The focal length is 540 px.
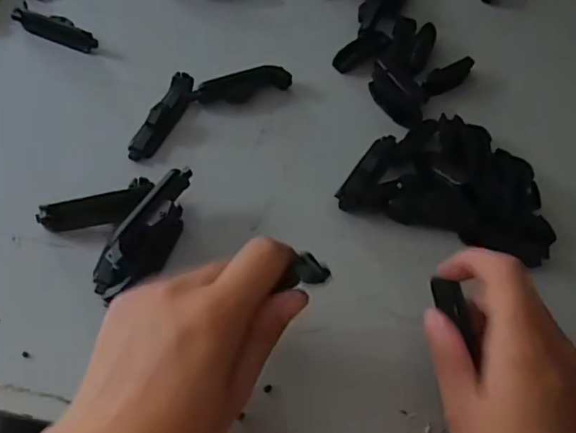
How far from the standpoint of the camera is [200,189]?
0.36 meters

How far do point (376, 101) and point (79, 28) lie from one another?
239 millimetres

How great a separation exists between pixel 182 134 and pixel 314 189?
10.0 centimetres

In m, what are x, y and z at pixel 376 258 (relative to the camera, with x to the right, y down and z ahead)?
(0.056, 0.027, 0.348)

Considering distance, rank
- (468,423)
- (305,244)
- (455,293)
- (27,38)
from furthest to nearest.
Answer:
(27,38) > (305,244) > (455,293) > (468,423)

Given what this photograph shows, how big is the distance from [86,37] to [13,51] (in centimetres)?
5.7

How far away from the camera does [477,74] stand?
1.435 feet

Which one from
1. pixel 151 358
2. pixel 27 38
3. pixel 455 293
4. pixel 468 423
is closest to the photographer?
pixel 151 358

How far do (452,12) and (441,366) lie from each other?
12.73 inches

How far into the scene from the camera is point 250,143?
1.246 ft

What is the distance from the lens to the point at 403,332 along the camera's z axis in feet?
1.07

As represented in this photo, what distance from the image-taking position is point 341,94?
41.1 cm

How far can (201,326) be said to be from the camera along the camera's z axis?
212mm

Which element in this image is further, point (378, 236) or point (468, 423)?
point (378, 236)

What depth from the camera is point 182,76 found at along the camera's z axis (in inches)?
15.13

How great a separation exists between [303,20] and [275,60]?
53mm

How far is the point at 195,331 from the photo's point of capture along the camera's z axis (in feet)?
0.69

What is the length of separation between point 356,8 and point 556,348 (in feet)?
1.04

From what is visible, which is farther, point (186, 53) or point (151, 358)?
point (186, 53)

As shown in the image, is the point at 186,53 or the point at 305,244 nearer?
the point at 305,244

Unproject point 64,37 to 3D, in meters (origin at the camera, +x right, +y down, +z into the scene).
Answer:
(-0.171, -0.137, 0.404)

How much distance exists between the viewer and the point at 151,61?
41.6 centimetres

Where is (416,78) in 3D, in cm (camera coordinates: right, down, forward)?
(9.7, -10.5, 41.9)
